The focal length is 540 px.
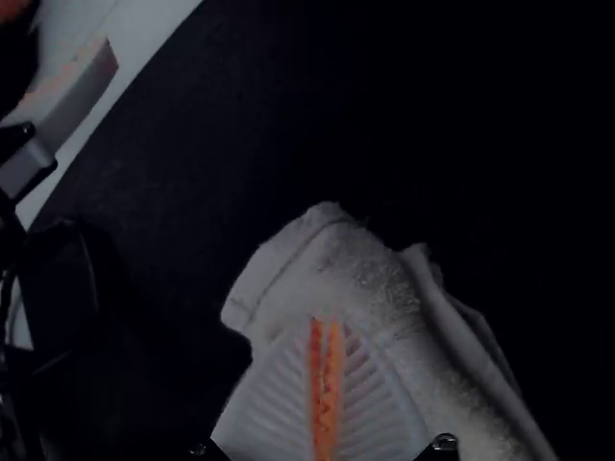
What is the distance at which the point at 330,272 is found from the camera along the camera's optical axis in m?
0.19

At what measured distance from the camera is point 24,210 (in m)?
0.49

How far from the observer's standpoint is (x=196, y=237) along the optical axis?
330 millimetres

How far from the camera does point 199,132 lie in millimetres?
356

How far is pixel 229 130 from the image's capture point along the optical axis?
0.34m

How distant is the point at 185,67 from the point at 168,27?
0.07m

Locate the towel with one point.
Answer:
[376,288]

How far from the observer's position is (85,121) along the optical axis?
1.514 ft

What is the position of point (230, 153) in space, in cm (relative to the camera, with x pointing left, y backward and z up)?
(5.4, -33.3, 5.6)

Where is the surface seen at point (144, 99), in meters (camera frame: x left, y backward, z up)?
(0.142, -0.409, 0.117)

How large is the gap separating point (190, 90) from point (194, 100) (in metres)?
0.01

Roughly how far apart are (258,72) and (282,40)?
28mm

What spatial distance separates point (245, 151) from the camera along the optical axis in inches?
12.83

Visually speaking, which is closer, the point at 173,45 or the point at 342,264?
the point at 342,264

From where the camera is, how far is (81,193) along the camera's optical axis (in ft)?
1.41

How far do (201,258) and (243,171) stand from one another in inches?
2.36

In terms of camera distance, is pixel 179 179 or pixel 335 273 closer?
pixel 335 273

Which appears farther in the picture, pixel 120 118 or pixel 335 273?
pixel 120 118
